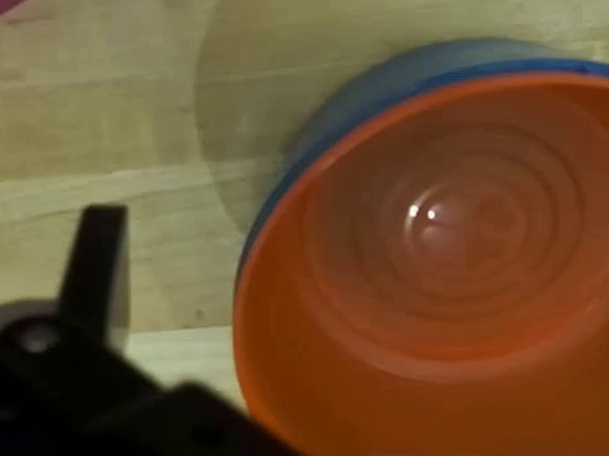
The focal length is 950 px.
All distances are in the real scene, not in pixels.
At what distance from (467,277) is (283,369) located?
0.062 meters

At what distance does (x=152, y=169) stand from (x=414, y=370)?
0.089 m

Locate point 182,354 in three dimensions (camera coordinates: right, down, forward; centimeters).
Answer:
(-3.6, 3.7, 27.7)

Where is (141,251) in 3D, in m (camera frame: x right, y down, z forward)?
(-0.045, 0.006, 0.258)

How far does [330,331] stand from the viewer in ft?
0.821

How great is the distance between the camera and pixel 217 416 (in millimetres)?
94

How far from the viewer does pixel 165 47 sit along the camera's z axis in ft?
0.750

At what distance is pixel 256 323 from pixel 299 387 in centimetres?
2.4

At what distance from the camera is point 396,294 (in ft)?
0.850

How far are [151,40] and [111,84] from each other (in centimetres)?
1.6

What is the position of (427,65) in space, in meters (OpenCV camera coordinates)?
(0.027, -0.036, 0.207)

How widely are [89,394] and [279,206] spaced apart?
9.4cm

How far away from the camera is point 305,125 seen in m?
0.241

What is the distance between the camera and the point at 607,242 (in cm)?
25.2

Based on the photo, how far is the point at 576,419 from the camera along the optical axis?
0.797ft

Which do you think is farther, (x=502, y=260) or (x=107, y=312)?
(x=502, y=260)

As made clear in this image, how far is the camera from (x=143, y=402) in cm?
9.5

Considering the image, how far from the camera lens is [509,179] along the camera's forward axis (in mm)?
244

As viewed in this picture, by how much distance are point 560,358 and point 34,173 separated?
0.147 m
